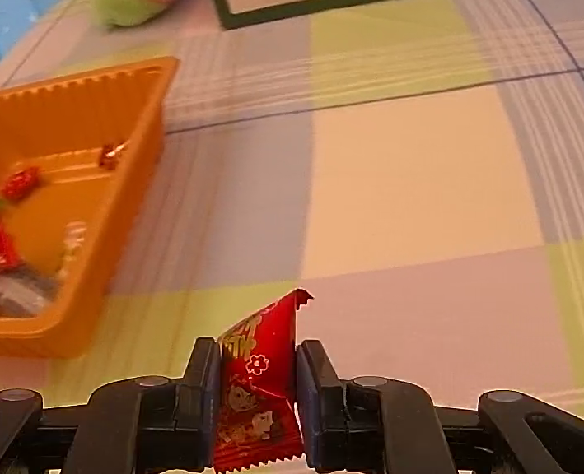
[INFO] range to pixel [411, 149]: 43.5 cm
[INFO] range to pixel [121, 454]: 7.4 cm
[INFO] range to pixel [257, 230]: 41.2 cm
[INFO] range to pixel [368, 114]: 47.4 cm
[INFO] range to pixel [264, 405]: 13.4 cm
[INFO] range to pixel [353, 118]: 47.4 cm
